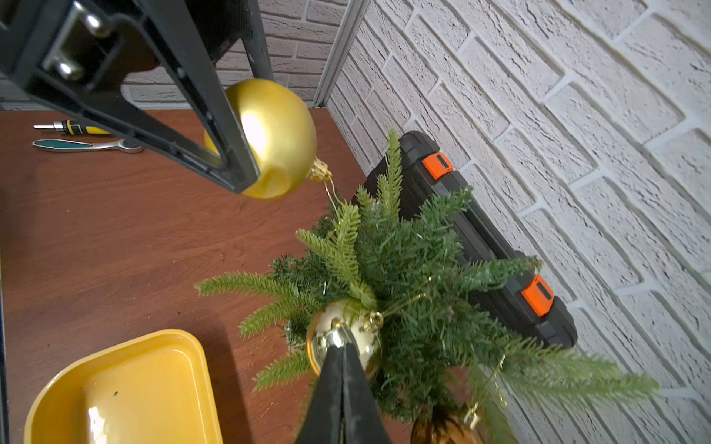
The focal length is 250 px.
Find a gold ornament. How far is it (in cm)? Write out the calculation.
Location: (341, 324)
Edges: (306, 335), (379, 339)
Size in pixels = √((379 - 306)² + (339 - 335)²) = 73 px
Real size ≈ 5.4 cm
Depth = focal length · real size / size in pixels = 250 · 5.4 / 73 = 18.5 cm
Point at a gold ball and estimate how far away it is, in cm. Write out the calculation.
Location: (275, 116)
Edges: (247, 141), (315, 129)
Size in pixels = √((315 - 247)² + (141 - 129)²) = 69 px
Real size ≈ 3.5 cm
Depth = focal length · real size / size in pixels = 250 · 3.5 / 69 = 12.7 cm
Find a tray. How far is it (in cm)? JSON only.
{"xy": [134, 393], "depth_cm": 33.8}
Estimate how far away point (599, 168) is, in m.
0.40
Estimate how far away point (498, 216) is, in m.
0.54
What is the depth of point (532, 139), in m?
0.46
